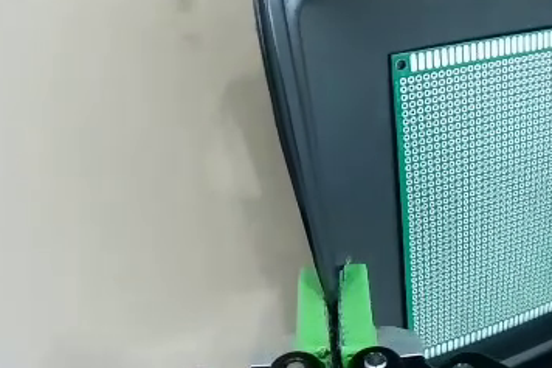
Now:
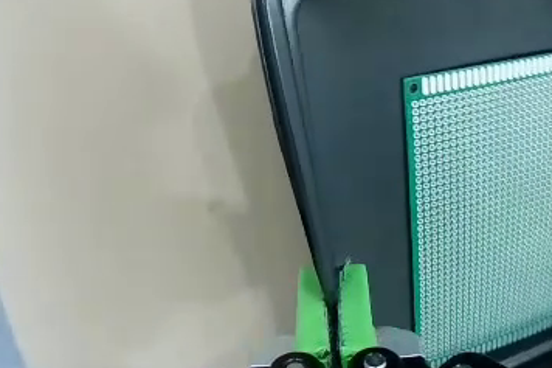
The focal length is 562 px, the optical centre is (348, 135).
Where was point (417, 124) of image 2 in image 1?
moved
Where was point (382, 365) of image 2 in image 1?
on the gripper
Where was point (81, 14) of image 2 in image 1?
out of view
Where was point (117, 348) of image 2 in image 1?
out of view
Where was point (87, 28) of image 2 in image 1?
out of view
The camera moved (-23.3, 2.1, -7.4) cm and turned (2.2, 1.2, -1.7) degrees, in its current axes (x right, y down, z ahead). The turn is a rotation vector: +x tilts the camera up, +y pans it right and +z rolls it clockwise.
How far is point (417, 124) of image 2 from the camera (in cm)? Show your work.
In image 1: it moved, so can't triangulate
Depth ≈ 15.7 cm
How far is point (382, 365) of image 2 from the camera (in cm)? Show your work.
In image 1: it moves with the camera, so can't triangulate
Depth ≈ 9.9 cm
